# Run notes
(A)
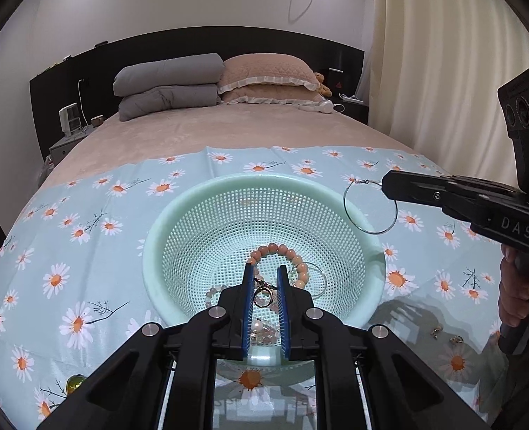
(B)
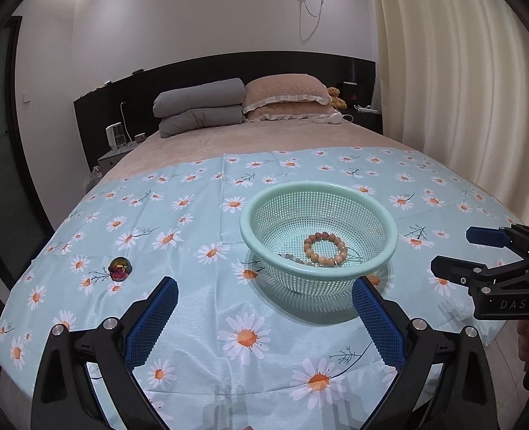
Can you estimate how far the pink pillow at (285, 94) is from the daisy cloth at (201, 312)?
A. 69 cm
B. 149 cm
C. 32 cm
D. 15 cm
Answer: B.
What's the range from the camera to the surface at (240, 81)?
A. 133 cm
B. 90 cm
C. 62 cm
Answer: A.
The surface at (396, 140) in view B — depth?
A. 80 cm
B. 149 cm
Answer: B.
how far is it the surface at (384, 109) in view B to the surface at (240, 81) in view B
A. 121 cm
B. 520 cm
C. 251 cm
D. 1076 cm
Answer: A.
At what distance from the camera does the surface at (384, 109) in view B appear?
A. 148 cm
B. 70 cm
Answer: A.
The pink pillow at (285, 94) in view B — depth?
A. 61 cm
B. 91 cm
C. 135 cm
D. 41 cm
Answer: C.
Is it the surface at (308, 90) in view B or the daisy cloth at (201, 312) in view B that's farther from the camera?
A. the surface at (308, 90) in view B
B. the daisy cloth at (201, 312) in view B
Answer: A.
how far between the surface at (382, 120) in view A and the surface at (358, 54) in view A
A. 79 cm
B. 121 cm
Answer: A.
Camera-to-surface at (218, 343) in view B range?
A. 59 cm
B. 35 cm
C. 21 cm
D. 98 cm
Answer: C.
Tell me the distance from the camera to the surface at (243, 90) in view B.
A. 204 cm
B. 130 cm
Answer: B.
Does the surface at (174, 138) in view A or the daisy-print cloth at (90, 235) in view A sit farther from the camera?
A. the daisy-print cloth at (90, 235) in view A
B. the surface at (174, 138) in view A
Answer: B.
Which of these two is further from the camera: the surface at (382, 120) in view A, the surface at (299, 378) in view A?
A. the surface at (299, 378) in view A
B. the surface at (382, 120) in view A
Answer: B.
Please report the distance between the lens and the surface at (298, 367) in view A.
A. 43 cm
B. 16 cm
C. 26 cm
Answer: B.
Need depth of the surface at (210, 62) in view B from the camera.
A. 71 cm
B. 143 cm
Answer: B.
